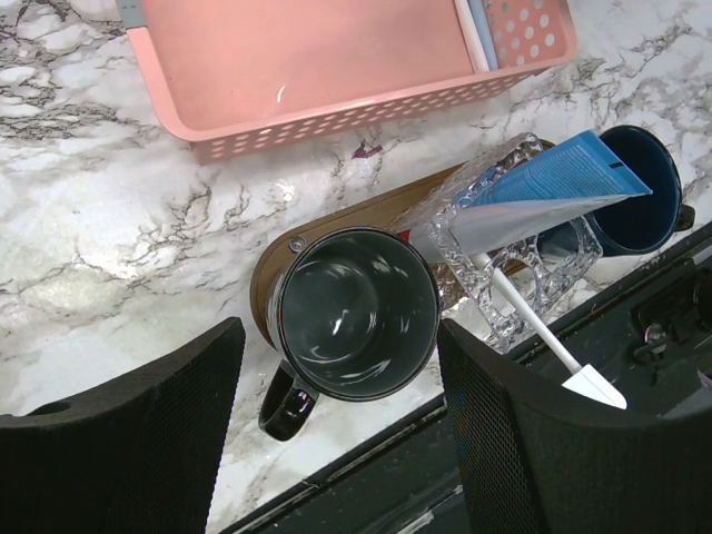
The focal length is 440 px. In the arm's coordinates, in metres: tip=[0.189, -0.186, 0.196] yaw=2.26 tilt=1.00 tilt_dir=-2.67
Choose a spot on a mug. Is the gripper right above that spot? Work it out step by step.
Mug: at (354, 305)
Going straight down, the gripper lands at: (271, 319)
Gap right in the picture ≈ 0.054 m
Gap up in the picture ≈ 0.010 m
Picture right, in the arm's axes = (cos(yaw), sin(yaw)) = (cos(2.26), sin(2.26)) = (-0.636, 0.772)
Picture up, in the arm's axes = (-sin(yaw), cos(yaw)) = (-0.772, -0.636)
Move = gap right × picture right + gap up × picture up = 0.054 × (-0.636, 0.772) + 0.010 × (-0.772, -0.636) = (-0.042, 0.035) m
Goal = tip + move = (0.189, -0.186) + (-0.042, 0.035) = (0.147, -0.151) m
Length of the move = √((-0.042)² + 0.035²) = 0.055 m
Lined up (within 0.02 m)? 0.055 ≥ 0.02, so no
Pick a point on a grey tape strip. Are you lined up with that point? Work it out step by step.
Grey tape strip: at (137, 19)
Going straight down, the gripper lands at: (271, 319)
Gap right in the picture ≈ -0.083 m
Gap up in the picture ≈ 0.159 m
Picture right, in the arm's axes = (cos(yaw), sin(yaw)) = (cos(2.26), sin(2.26)) = (-0.636, 0.772)
Picture up, in the arm's axes = (-sin(yaw), cos(yaw)) = (-0.772, -0.636)
Move = gap right × picture right + gap up × picture up = -0.083 × (-0.636, 0.772) + 0.159 × (-0.772, -0.636) = (-0.070, -0.165) m
Goal = tip + move = (0.189, -0.186) + (-0.070, -0.165) = (0.119, -0.351) m
Length of the move = √((-0.070)² + (-0.165)²) = 0.179 m
Lined up (within 0.02 m)? 0.179 ≥ 0.02, so no
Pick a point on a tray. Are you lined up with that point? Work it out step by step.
Tray: at (246, 77)
Going straight down, the gripper lands at: (271, 319)
Gap right in the picture ≈ -0.022 m
Gap up in the picture ≈ 0.180 m
Picture right, in the arm's axes = (cos(yaw), sin(yaw)) = (cos(2.26), sin(2.26)) = (-0.636, 0.772)
Picture up, in the arm's axes = (-sin(yaw), cos(yaw)) = (-0.772, -0.636)
Move = gap right × picture right + gap up × picture up = -0.022 × (-0.636, 0.772) + 0.180 × (-0.772, -0.636) = (-0.125, -0.131) m
Goal = tip + move = (0.189, -0.186) + (-0.125, -0.131) = (0.064, -0.317) m
Length of the move = √((-0.125)² + (-0.131)²) = 0.181 m
Lined up (within 0.02 m)? 0.181 ≥ 0.02, so no
